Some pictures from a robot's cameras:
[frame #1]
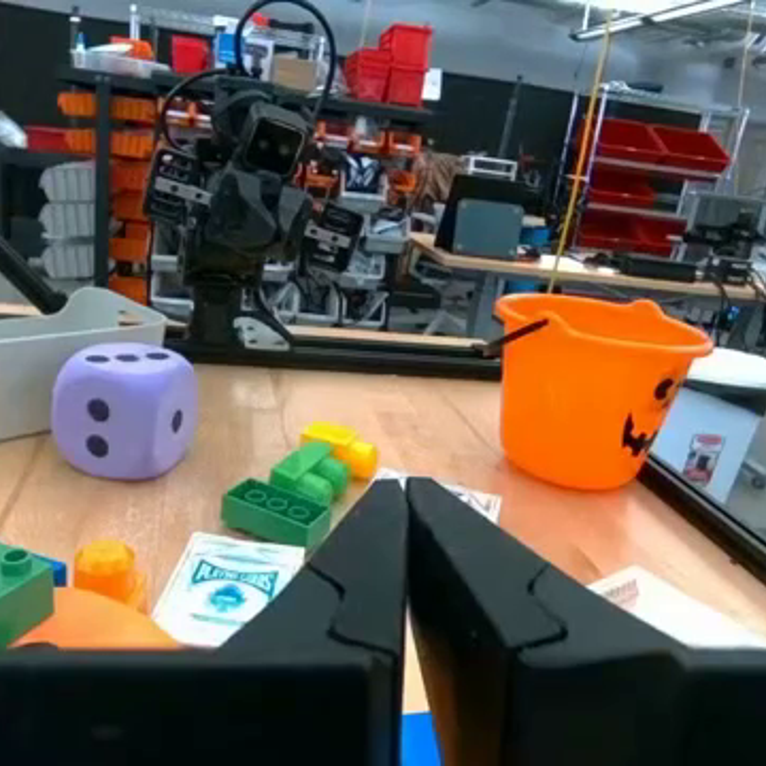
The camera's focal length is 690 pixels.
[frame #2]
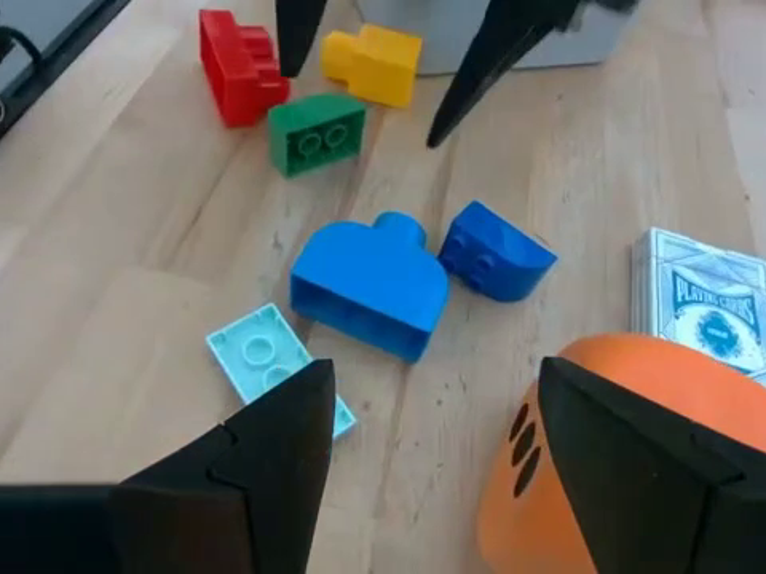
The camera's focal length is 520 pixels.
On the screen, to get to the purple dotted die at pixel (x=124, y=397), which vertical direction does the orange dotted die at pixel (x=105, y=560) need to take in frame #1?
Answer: Up.
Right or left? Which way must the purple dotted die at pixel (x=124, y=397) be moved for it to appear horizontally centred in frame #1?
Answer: Right.
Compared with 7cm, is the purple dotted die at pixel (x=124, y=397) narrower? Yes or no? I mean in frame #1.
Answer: No.
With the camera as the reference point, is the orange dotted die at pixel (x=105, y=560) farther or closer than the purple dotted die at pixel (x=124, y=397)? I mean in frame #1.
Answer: Closer.
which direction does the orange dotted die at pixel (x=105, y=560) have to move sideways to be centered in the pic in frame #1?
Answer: Right.
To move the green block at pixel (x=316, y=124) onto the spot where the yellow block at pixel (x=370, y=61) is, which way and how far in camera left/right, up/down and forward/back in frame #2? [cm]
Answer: 2.6cm to the right, 5.0cm up, 4.0cm forward.
